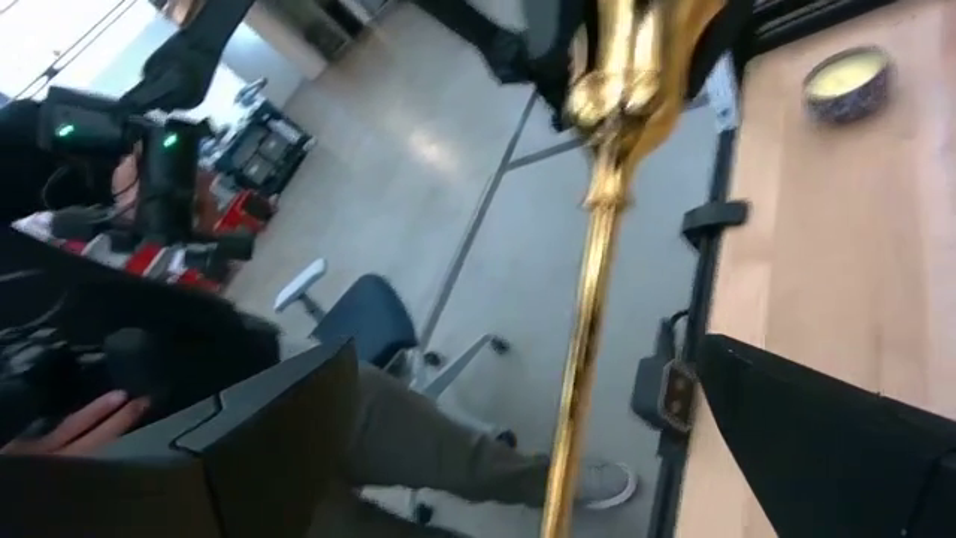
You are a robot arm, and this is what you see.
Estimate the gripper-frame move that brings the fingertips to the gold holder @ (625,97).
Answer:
right: 1.8cm, then up: 5.5cm, then forward: 0.4cm
